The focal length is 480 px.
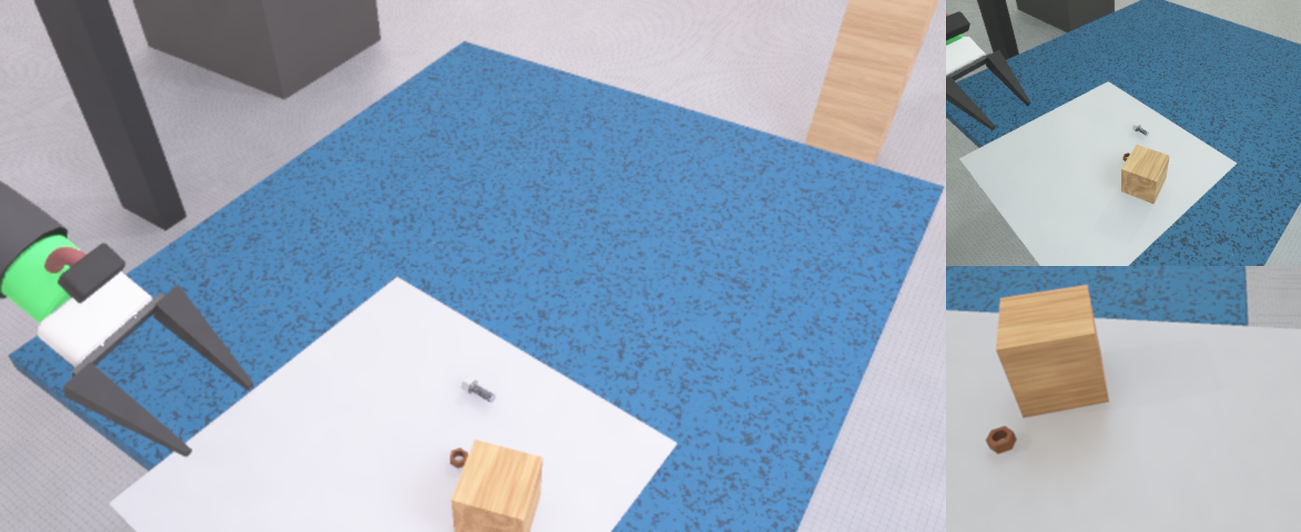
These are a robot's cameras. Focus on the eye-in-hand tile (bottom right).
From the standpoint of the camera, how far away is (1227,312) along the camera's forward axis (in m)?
0.420

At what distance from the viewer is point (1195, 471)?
298 millimetres

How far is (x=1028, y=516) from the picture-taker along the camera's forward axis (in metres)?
0.293

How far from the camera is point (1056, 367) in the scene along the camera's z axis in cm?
32.7

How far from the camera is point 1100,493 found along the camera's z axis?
0.297 metres

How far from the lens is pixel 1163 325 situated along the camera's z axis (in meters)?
0.415

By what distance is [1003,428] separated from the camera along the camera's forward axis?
33.7 cm

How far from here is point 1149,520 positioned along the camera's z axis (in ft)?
0.912

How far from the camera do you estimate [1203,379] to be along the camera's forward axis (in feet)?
1.176
